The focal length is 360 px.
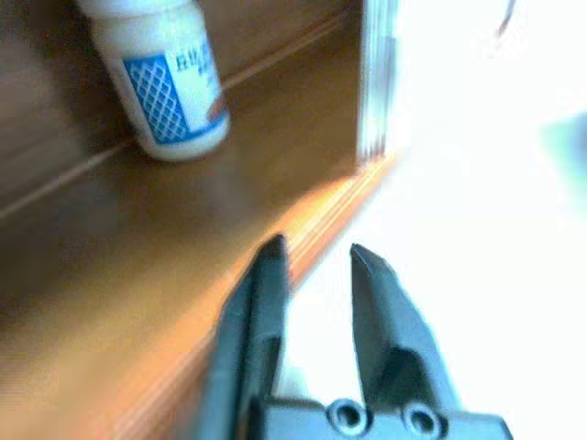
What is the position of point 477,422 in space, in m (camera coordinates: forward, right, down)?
(0.062, 0.032, 0.035)

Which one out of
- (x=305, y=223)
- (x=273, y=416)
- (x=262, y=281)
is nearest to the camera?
(x=273, y=416)

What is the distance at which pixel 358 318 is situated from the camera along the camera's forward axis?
0.095 metres

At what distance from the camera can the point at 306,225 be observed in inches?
6.39

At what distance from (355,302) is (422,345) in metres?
0.028

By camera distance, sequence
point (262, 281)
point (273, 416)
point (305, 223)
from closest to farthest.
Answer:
point (273, 416), point (262, 281), point (305, 223)

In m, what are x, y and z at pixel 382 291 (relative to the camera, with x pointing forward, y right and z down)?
(0.085, 0.021, 0.016)

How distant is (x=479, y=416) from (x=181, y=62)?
0.205 m

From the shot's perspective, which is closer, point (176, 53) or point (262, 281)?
point (262, 281)

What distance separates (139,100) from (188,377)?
0.166 metres

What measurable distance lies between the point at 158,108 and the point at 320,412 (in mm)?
197

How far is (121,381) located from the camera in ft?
0.343

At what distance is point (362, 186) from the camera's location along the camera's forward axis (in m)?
0.188

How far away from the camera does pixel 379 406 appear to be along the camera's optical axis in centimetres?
8.8

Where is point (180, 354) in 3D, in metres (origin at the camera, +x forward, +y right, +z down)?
(0.107, -0.033, 0.039)

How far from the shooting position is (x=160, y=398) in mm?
97

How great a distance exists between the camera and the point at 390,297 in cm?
8.3

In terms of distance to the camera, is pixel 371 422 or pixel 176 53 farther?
pixel 176 53

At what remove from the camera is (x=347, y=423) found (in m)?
0.062

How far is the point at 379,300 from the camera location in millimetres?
83

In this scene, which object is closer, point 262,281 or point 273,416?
point 273,416

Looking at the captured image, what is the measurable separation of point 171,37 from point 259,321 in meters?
0.174

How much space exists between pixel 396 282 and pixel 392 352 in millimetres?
21
